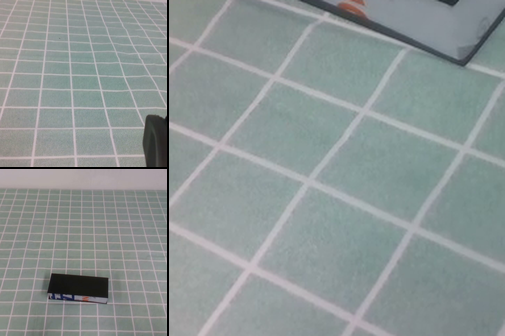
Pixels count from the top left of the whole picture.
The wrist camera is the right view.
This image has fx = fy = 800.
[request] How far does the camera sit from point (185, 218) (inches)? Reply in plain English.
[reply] Looking through the camera, point (185, 218) is about 13.1 in away.
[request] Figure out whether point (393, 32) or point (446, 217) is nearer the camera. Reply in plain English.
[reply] Looking at point (446, 217) and point (393, 32), the camera sits closer to point (446, 217).
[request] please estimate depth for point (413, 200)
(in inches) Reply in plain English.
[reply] Point (413, 200) is at a depth of 12.2 in.
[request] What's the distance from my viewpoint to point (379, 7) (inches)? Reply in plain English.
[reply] Looking through the camera, point (379, 7) is about 13.8 in away.
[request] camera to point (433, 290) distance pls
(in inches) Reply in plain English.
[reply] The camera is separated from point (433, 290) by 11.2 in.
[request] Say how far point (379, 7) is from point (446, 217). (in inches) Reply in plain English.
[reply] Point (446, 217) lies at a distance from point (379, 7) of about 4.1 in.
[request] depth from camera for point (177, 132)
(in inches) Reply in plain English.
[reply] In this image, the depth of point (177, 132) is roughly 14.2 in.
